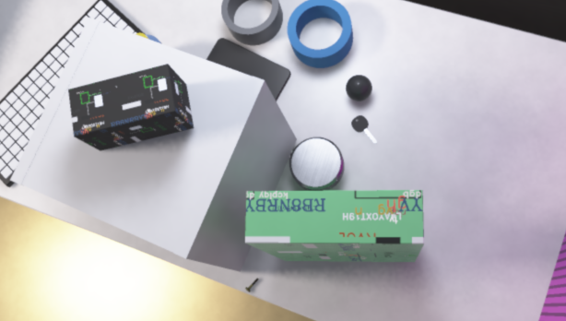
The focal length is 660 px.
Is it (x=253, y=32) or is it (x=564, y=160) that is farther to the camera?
(x=253, y=32)

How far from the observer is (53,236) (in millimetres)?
1837

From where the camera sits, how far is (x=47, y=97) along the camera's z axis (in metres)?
1.153

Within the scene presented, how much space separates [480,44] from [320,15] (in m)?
0.265

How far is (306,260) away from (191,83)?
35.9cm

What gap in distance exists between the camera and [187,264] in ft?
3.484

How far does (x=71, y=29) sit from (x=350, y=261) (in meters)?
0.642

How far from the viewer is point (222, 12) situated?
109.6 centimetres

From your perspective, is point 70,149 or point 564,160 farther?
point 564,160

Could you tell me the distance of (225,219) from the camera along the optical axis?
859mm

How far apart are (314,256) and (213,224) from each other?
19.0 cm

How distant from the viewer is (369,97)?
1074 millimetres

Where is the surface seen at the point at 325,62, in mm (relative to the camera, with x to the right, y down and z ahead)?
(70, -160, 1073)

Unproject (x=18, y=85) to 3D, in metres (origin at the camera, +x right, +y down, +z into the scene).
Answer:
(-0.472, -0.134, 1.164)

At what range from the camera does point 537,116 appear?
1.025 metres

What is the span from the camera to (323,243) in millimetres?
738
